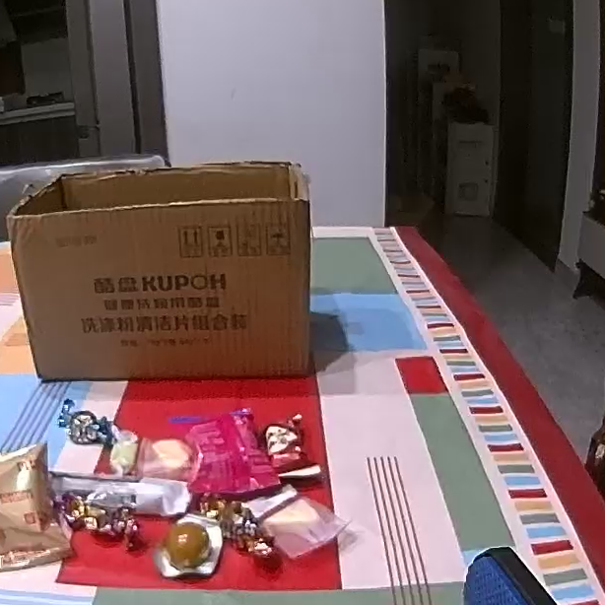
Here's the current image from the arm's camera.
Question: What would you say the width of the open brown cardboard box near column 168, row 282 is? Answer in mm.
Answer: Maybe 231mm.

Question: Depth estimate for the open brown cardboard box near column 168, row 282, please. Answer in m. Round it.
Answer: Roughly 0.46m.

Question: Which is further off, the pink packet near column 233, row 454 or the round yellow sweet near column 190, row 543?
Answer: The pink packet, it's more distant.

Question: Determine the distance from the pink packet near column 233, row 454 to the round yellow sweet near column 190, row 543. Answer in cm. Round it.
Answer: Just about 7cm.

